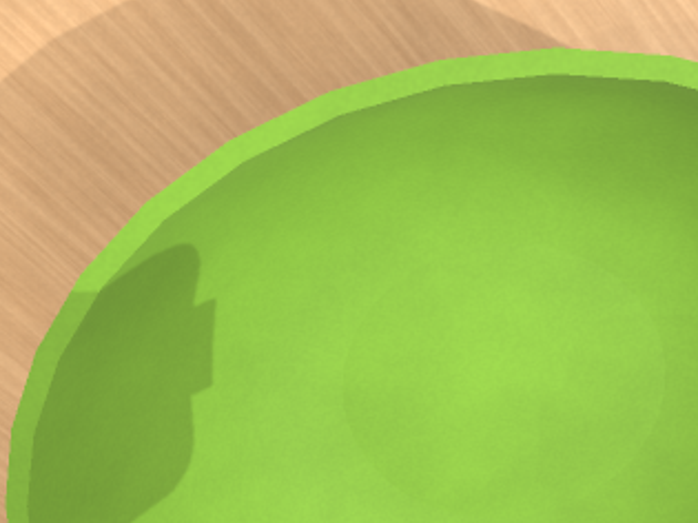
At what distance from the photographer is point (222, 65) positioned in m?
0.167

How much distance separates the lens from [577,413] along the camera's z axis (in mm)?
189

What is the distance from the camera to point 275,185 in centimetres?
14.6

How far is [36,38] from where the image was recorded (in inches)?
6.59

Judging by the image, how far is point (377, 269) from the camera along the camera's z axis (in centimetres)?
17.7

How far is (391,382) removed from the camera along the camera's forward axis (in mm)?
187

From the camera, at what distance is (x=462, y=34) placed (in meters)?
0.163

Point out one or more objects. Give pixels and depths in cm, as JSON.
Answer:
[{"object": "bowl", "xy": [555, 393], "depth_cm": 18.7}]
